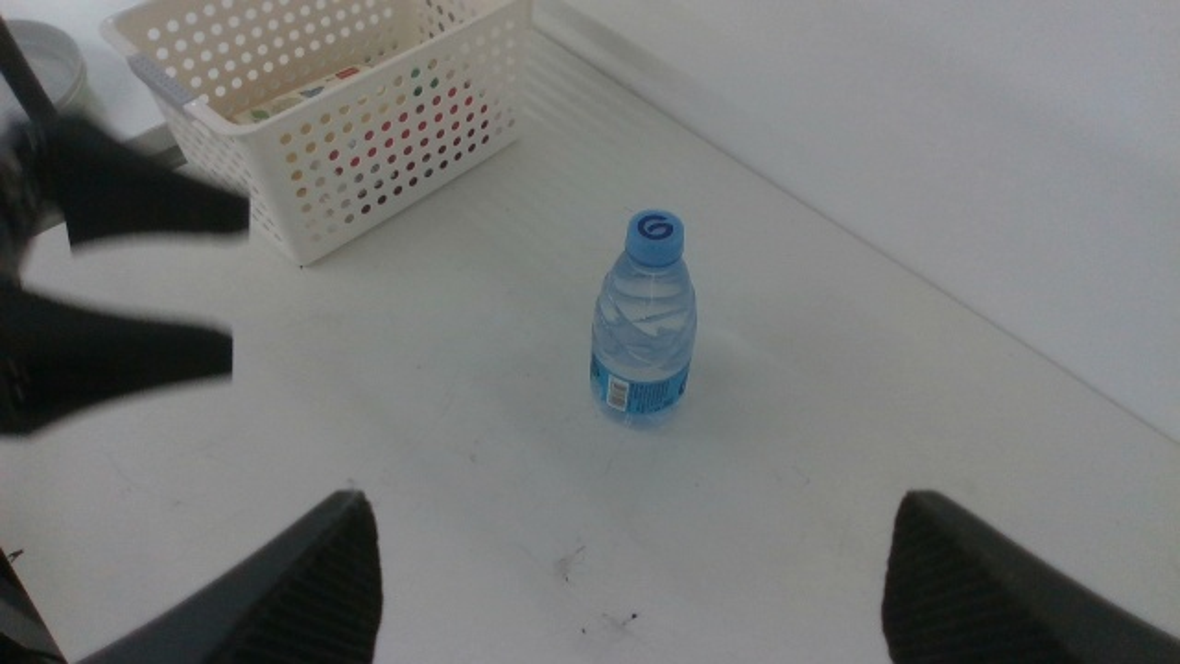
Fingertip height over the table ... 15.0 inches.
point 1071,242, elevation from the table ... 3.5 inches.
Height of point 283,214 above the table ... 2.5 inches.
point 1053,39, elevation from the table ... 8.3 inches.
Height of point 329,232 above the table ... 0.8 inches.
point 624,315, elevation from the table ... 4.4 inches.
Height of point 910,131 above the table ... 4.0 inches.
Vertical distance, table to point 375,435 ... 0.0 inches.
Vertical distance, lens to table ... 19.5 inches.
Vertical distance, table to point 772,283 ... 0.0 inches.
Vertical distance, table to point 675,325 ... 4.2 inches.
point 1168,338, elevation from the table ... 2.5 inches.
